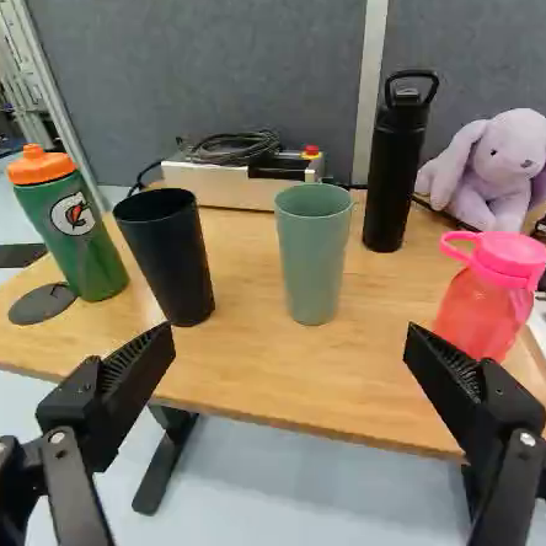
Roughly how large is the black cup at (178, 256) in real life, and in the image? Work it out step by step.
Physical size ≈ 16.9 cm
Opposite edges: (146, 191), (208, 315)
Size in the image = √((208 − 146)² + (315 − 191)²) = 139 px
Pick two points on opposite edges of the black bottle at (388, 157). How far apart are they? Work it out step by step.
Physical size ≈ 6.5 cm
Opposite edges: (371, 153), (417, 164)
Size in the image = √((417 − 371)² + (164 − 153)²) = 47 px
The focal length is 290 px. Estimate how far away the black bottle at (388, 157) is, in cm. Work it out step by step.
Distance from the camera = focal length × physical size / size in the image = 290 × 6.5 / 47 = 40.1 cm
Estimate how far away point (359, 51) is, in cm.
60.3
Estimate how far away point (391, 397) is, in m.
0.300
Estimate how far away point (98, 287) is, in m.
0.411
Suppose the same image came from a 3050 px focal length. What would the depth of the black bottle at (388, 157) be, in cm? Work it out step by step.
Distance from the camera = focal length × physical size / size in the image = 3050 × 6.5 / 47 = 421.8 cm
